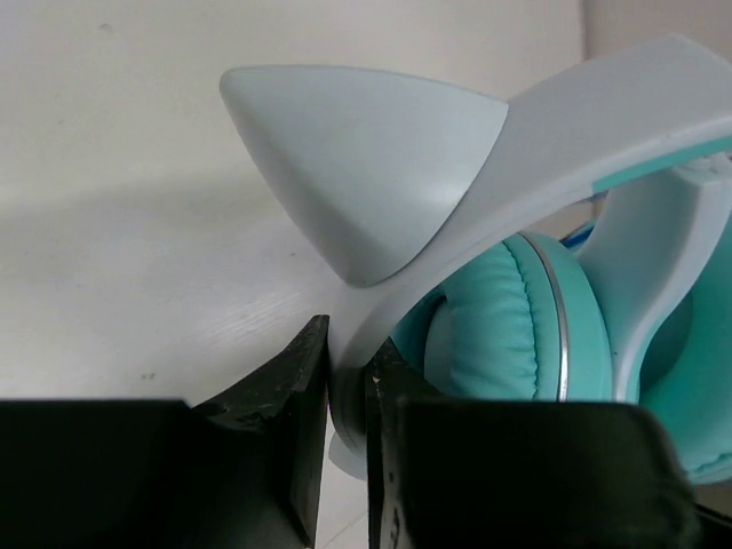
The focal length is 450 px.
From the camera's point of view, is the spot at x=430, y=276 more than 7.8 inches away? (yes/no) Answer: No
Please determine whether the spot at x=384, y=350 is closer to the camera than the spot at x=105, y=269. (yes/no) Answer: Yes
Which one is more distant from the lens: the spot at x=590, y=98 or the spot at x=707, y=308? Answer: The spot at x=707, y=308 is more distant.
